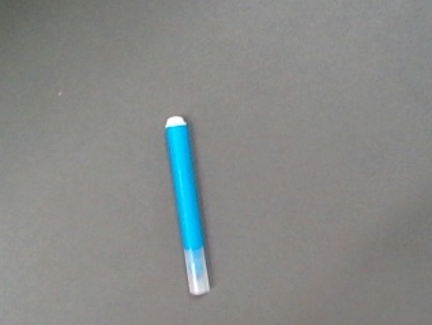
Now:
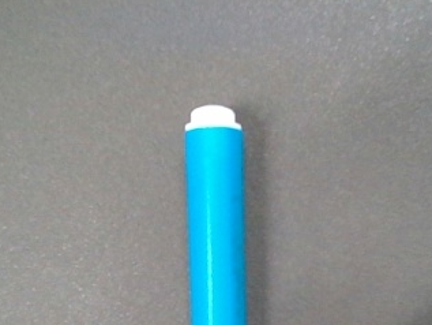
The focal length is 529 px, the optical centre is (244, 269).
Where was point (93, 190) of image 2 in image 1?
[138, 142]
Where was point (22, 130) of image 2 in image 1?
[109, 115]
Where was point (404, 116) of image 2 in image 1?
[261, 120]
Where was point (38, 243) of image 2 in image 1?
[114, 163]
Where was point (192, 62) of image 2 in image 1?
[181, 93]
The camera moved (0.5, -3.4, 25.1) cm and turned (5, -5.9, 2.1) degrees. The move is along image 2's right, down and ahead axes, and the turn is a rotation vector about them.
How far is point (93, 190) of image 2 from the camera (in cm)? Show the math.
Match in image 1: (138, 142)
Lens distortion: small
Without the rotation = (138, 142) rotated by (-5, 5.9, -2.1) degrees = (191, 194)
Parallax in x = 191 - 93 = 98 px
Pixels from centre = 191 - 244 = -53 px
Depth = (focal length · move right - pixels from centre · move ahead) / parallax = (529 · 0.5 - (-53) · 25.1) / 98 = (264.5 - (-1330.3)) / 98 = 1594.8 / 98 = 16.3 cm
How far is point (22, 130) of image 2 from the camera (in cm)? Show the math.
Match in image 1: (109, 115)
Lens distortion: small
Without the rotation = (109, 115) rotated by (-5, 5.9, -2.1) degrees = (163, 170)
Parallax in x = 163 - 22 = 141 px
Pixels from centre = 163 - 244 = -81 px
Depth = (focal length · move right - pixels from centre · move ahead) / parallax = (529 · 0.5 - (-81) · 25.1) / 141 = (264.5 - (-2033.1)) / 141 = 2297.6 / 141 = 16.3 cm
